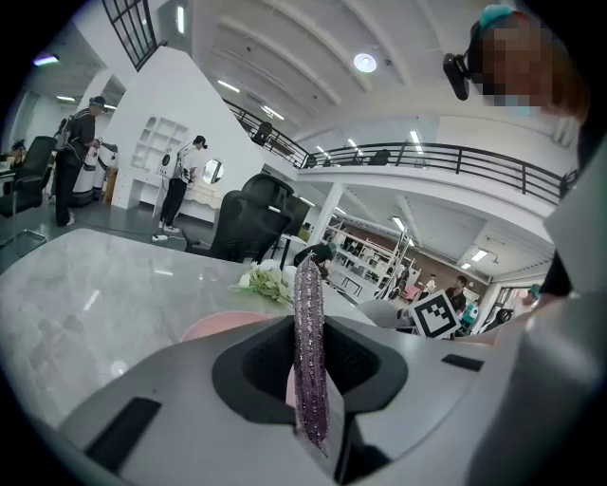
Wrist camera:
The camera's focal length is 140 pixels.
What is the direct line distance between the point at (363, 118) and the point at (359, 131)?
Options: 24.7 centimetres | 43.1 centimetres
43.1 centimetres
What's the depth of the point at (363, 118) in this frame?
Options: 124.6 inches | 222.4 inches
124.6 inches
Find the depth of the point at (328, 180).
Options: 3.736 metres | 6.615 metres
3.736 metres
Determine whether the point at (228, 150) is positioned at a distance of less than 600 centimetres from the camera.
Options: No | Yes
Yes
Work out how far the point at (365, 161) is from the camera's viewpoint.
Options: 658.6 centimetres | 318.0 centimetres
318.0 centimetres
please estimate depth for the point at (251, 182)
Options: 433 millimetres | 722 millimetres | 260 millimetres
722 millimetres
